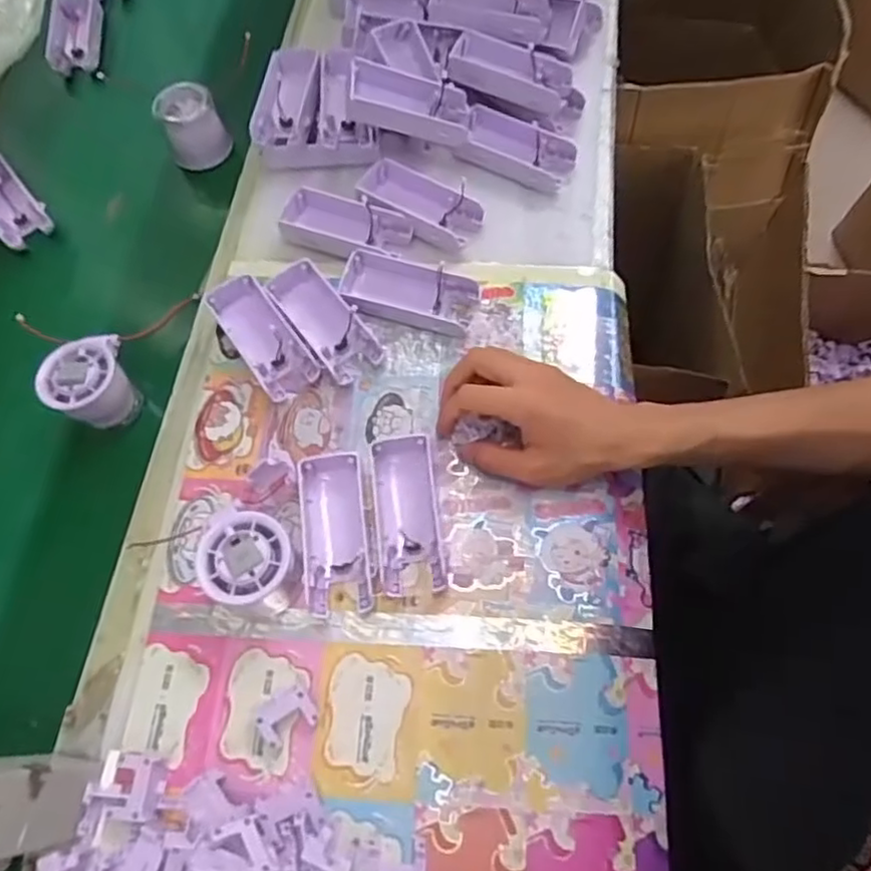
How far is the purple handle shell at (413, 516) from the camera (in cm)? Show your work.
Endpoints: (393, 437), (413, 594)
Real size ~ 11.1 cm
Apparent size = sqrt((413 - 393)**2 + (594 - 437)**2) = 158 px
Focal length ~ 660 px
Depth = focal length * real size / apparent size = 660 * 11.1 / 158 = 46.4 cm
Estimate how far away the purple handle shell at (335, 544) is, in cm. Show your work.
Endpoints: (311, 456), (325, 615)
Real size ~ 11.1 cm
Apparent size = sqrt((325 - 311)**2 + (615 - 456)**2) = 160 px
Depth = focal length * real size / apparent size = 660 * 11.1 / 160 = 45.8 cm
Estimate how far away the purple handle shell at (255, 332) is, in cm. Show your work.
Endpoints: (224, 282), (302, 390)
Real size ~ 10.6 cm
Apparent size = sqrt((302 - 224)**2 + (390 - 282)**2) = 133 px
Depth = focal length * real size / apparent size = 660 * 10.6 / 133 = 52.6 cm
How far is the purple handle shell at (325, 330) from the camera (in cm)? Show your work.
Endpoints: (296, 262), (375, 365)
Real size ~ 10.4 cm
Apparent size = sqrt((375 - 296)**2 + (365 - 262)**2) = 130 px
Depth = focal length * real size / apparent size = 660 * 10.4 / 130 = 52.8 cm
